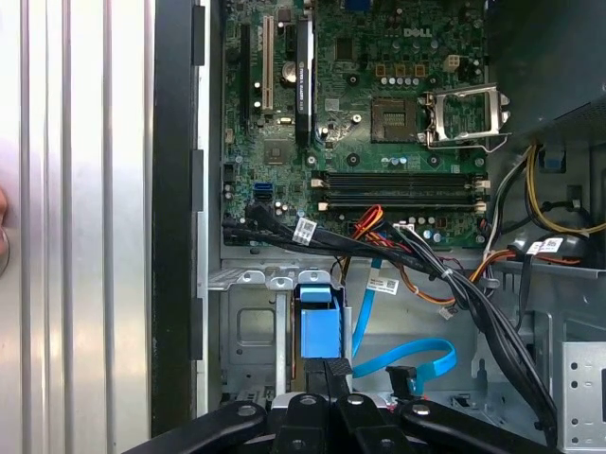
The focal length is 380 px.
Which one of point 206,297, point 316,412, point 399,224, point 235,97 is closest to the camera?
point 316,412

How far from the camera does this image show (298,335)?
0.207 m

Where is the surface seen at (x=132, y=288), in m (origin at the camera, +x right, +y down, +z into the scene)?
(-0.162, 0.055, 0.361)

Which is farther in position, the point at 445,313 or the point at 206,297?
the point at 445,313

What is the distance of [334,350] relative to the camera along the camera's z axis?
8.11 inches

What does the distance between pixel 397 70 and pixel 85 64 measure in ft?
0.984

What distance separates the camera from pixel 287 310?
0.210m

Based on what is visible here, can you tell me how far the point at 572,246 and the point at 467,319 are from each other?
0.115m

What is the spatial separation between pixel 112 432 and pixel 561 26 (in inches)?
20.05

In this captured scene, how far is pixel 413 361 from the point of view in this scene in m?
0.361

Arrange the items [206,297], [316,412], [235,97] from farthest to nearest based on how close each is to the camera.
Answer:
[235,97] → [206,297] → [316,412]

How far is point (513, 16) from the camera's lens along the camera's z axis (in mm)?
320

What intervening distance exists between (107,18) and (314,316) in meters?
0.360

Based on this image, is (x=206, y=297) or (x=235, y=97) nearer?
(x=206, y=297)

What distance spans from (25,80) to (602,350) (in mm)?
506

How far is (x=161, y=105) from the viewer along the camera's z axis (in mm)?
187

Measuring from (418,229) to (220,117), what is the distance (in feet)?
0.686

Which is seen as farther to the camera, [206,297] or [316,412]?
[206,297]

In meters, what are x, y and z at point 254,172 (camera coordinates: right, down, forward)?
(-0.043, -0.054, 0.346)

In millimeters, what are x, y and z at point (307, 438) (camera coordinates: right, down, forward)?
(2, 49, 89)

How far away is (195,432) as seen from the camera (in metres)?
0.095

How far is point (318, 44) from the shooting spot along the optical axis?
35.2 centimetres

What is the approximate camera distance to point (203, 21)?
0.194 m
